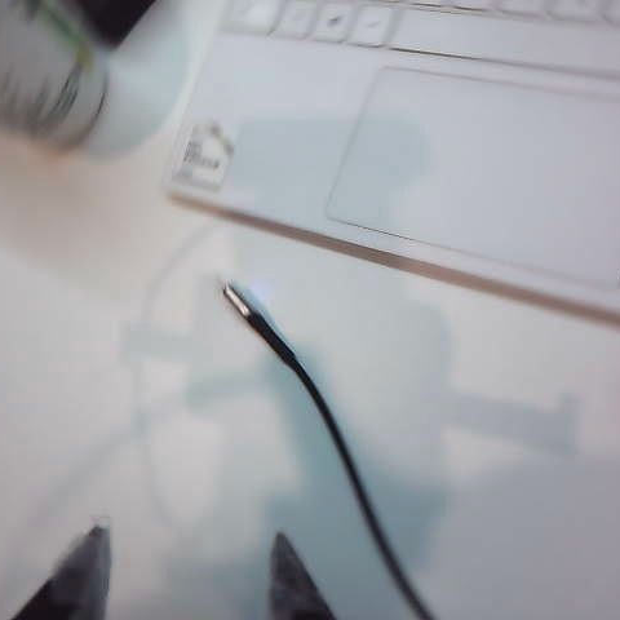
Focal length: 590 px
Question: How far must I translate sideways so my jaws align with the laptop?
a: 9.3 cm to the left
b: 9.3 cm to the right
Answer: b

